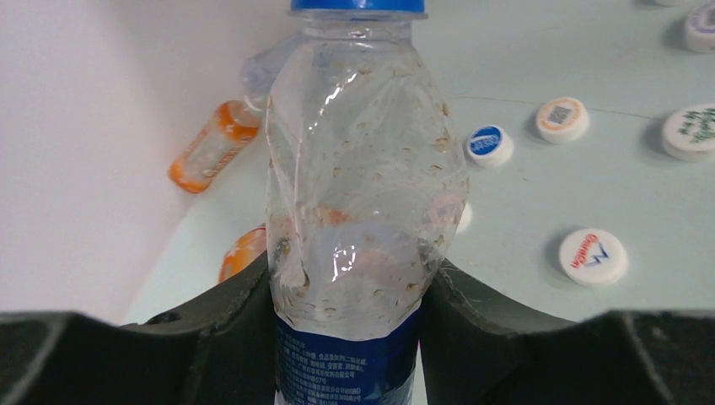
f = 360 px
Distance of the point at x=622, y=115 from the lens (m)? A rough figure will do. Reply in plain English.
It's roughly 0.23 meters from the lens.

Distance of the point at x=120, y=167 from the lens (m)? A rough figure will do. Reply in plain English.
It's roughly 0.57 meters from the lens.

Distance of the point at x=275, y=311 from the lens (m)? A rough figure will do. Reply in plain English.
It's roughly 0.10 meters from the lens.

Distance of the point at x=314, y=321 from the lens (m)? A rough figure will do. Reply in plain English.
It's roughly 0.09 meters from the lens.

Distance of the point at x=373, y=116 from the lens (m)? A rough figure will do. Reply in plain English.
It's roughly 0.08 meters from the lens.

Distance of the point at x=635, y=153 from the lens (m)? A rough figure will do. Reply in plain English.
It's roughly 0.21 meters from the lens.

What is the true 3D distance from the point at x=120, y=167 to the point at x=373, y=116 (m)? A rough figure will do. Reply in plain English.
About 0.62 meters apart.

How far apart are the point at x=275, y=311 and the point at x=314, y=321 in real space, point to point (m)? A rough figure will do. Reply in plain English.
Roughly 0.02 meters in a straight line.

